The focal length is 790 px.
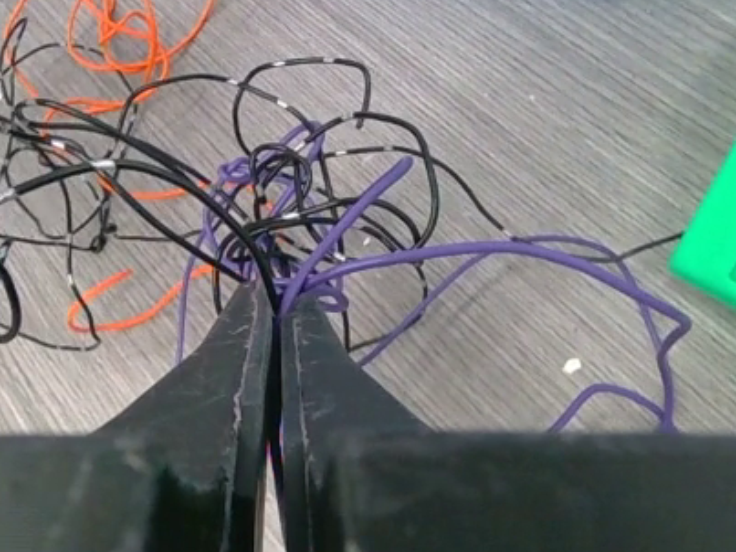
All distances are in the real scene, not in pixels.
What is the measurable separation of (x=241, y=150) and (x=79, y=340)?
9.8 cm

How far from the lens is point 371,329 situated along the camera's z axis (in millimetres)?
275

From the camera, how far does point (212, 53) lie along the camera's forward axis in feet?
1.063

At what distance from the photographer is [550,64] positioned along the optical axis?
288mm

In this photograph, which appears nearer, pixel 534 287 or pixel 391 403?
pixel 391 403

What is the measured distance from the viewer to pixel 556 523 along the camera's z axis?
3.4 cm

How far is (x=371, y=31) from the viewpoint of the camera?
309 millimetres

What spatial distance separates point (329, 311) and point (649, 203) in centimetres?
11.0

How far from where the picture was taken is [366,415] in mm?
88

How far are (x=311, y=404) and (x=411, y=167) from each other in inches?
8.14

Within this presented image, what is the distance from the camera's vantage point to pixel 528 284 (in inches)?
10.52

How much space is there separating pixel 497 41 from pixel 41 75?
0.670 feet

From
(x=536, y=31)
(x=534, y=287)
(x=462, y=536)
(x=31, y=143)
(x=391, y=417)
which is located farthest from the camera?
(x=31, y=143)

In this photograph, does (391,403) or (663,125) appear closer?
(391,403)

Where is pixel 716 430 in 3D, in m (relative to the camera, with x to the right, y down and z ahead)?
(0.101, 0.044, 0.243)

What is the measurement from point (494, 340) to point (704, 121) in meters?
0.101

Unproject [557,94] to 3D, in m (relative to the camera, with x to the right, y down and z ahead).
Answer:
(0.067, -0.065, 0.284)

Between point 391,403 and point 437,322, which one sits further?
point 437,322

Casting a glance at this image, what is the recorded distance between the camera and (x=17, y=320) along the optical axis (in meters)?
0.308

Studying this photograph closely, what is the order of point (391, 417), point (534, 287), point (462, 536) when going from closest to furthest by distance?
point (462, 536) → point (391, 417) → point (534, 287)

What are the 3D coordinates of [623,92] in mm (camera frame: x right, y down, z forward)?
(88, -64, 278)

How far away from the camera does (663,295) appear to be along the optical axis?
0.257 metres

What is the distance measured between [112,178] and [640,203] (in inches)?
7.88
